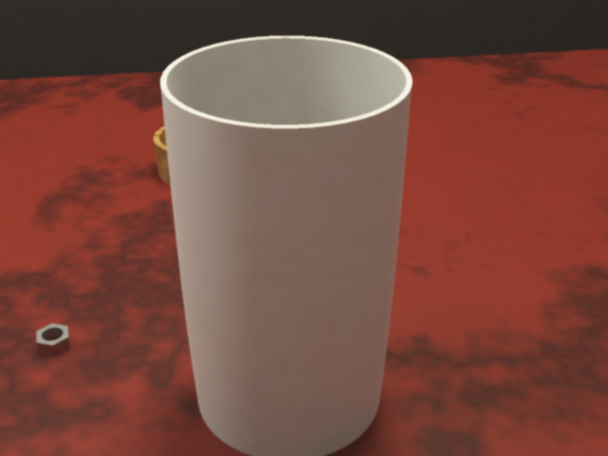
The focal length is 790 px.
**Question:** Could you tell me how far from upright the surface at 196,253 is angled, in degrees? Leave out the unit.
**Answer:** 1

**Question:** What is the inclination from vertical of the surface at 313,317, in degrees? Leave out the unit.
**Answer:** 1

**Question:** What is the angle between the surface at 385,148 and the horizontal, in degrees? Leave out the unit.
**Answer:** 90

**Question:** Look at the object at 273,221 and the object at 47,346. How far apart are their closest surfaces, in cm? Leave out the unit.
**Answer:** 6.0

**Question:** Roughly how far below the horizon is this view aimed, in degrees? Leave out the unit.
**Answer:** 32

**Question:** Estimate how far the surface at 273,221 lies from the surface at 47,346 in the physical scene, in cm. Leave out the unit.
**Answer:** 14.8

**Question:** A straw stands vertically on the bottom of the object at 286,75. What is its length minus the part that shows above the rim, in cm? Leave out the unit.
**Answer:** 12.9

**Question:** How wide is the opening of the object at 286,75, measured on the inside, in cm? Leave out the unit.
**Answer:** 7.4

